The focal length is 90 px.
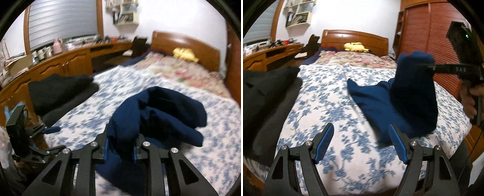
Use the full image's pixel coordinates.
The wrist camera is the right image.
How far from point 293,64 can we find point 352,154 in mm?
1251

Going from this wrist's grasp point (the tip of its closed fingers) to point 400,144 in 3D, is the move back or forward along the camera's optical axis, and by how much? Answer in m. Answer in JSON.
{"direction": "back", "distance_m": 0.055}

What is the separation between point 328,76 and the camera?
475 millimetres

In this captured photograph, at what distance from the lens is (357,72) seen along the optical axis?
1.999ft

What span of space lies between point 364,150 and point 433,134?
0.715 ft

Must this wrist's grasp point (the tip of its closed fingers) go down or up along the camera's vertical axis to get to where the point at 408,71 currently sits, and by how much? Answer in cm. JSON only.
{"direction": "up", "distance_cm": 10.8}

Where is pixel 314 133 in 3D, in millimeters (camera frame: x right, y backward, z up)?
(-98, -170, -67)

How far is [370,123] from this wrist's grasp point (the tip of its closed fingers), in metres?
0.100

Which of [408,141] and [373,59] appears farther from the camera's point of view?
[373,59]

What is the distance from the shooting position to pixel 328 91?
0.349 m

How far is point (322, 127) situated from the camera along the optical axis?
0.188 metres

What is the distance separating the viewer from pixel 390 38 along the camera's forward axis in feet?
5.317

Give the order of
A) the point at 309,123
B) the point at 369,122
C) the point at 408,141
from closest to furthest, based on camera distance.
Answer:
the point at 408,141 → the point at 309,123 → the point at 369,122

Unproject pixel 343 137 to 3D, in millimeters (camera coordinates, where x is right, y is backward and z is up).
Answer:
(-35, -172, -70)

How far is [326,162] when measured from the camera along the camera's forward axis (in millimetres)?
120

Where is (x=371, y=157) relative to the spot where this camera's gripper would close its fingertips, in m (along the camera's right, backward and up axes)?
(0.018, -0.008, -0.060)

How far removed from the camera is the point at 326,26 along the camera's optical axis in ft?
4.128

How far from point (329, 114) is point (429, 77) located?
0.271 m

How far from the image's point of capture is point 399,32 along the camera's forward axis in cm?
133.1

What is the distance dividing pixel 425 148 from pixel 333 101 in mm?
287

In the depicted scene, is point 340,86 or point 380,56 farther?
point 380,56

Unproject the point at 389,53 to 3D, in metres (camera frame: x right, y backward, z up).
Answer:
(0.612, -1.808, 1.067)

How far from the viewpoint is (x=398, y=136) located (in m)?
0.084

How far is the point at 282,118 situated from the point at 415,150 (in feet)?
0.868

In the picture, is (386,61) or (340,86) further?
(386,61)

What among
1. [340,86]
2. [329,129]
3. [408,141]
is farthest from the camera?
[340,86]

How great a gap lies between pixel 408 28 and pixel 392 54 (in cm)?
75.7
